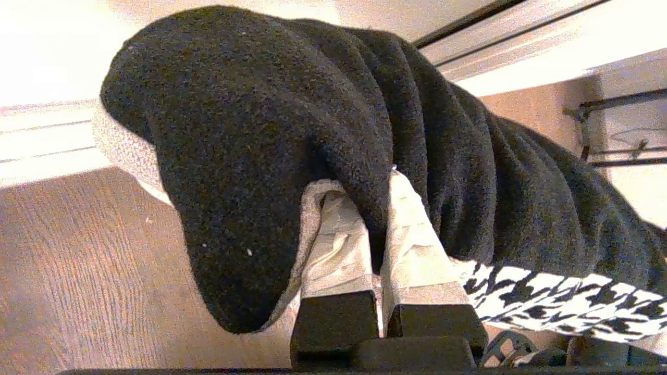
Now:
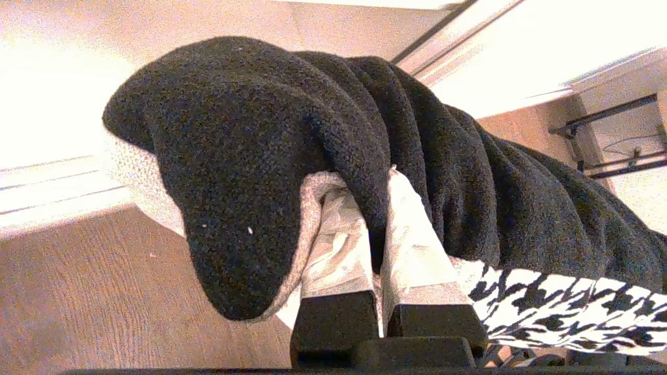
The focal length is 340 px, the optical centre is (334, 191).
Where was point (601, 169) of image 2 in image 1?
[603, 156]
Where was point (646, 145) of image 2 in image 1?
[654, 138]
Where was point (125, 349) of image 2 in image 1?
[118, 320]
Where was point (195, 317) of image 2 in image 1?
[192, 289]
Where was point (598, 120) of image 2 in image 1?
[612, 107]
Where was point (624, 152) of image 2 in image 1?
[630, 142]
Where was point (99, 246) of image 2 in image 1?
[87, 208]
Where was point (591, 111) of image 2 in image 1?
[608, 95]
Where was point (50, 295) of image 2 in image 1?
[31, 261]
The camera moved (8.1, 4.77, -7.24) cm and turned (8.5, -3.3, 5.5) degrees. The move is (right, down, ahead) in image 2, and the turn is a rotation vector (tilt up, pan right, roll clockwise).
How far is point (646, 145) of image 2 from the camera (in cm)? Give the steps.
Same point in image 1: (654, 138)
Lens distortion: small
Corrected for the turn = (654, 138) rotated by (-8.5, 3.3, -5.5) degrees = (682, 155)
Disparity in x = 682 − 646 = 36 px
Pixels from centre = 682 − 334 = 348 px
Depth = (focal length × move right − pixels from centre × move ahead) / disparity = (340 × 8.1 − 348 × (-7.24)) / 36 = (2754 − (-2519.52)) / 36 = 5273.52 / 36 = 146.5 cm
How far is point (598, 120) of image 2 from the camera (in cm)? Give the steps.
Same point in image 1: (612, 107)
Lens distortion: small
Corrected for the turn = (612, 107) rotated by (-8.5, 3.3, -5.5) degrees = (629, 129)
Disparity in x = 629 − 598 = 31 px
Pixels from centre = 629 − 334 = 295 px
Depth = (focal length × move right − pixels from centre × move ahead) / disparity = (340 × 8.1 − 295 × (-7.24)) / 31 = (2754 − (-2135.8)) / 31 = 4889.8 / 31 = 157.7 cm
